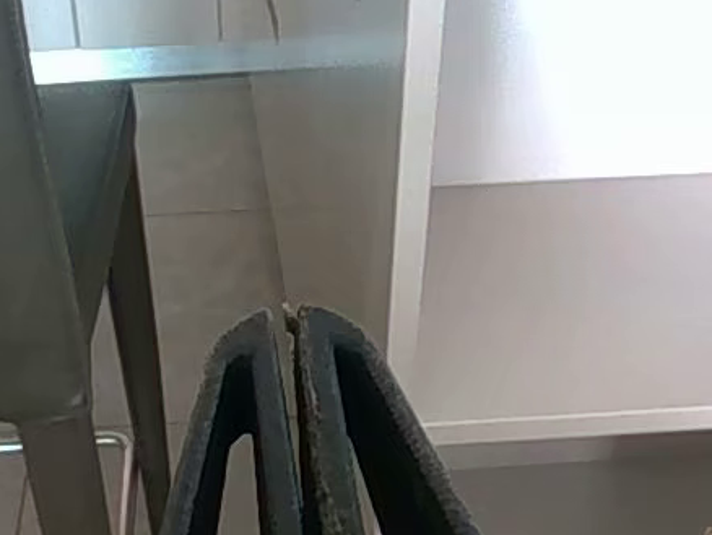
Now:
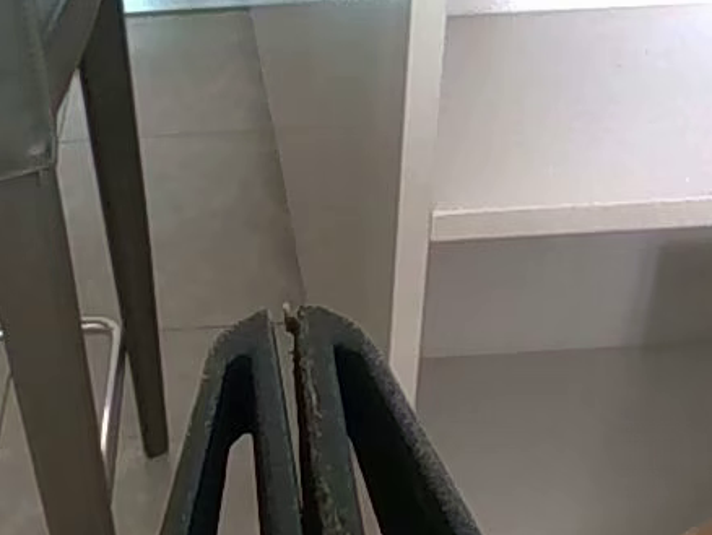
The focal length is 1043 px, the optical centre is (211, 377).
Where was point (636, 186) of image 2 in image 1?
[588, 398]
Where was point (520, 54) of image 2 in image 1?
[498, 232]
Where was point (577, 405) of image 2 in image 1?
[552, 523]
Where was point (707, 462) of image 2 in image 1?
out of view
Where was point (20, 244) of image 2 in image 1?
[59, 469]
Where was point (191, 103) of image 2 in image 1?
[194, 179]
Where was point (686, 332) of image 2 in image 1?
[653, 449]
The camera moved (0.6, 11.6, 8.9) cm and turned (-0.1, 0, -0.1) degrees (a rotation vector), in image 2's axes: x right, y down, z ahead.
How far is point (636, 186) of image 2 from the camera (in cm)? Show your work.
In image 1: (588, 398)
Lens distortion: small
Without the rotation = (588, 398) rotated by (0.1, 0, 0.1) degrees = (588, 397)
Disparity in y = 397 − 186 = 211 px
Pixels from centre = 397 − 377 = 20 px
Depth = (focal length × move down − pixels from centre × move ahead) / disparity = (1043 × 11.6 − 20 × 8.9) / 211 = (12098.8 − 178) / 211 = 11920.8 / 211 = 56.5 cm
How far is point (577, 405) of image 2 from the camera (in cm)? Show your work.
In image 1: (552, 523)
Lens distortion: small
Without the rotation = (552, 523) rotated by (0.1, 0, 0.1) degrees = (552, 522)
Disparity in y = 522 − 405 = 117 px
Pixels from centre = 522 − 377 = 145 px
Depth = (focal length × move down − pixels from centre × move ahead) / disparity = (1043 × 11.6 − 145 × 8.9) / 117 = (12098.8 − 1290.5) / 117 = 10808.3 / 117 = 92.4 cm
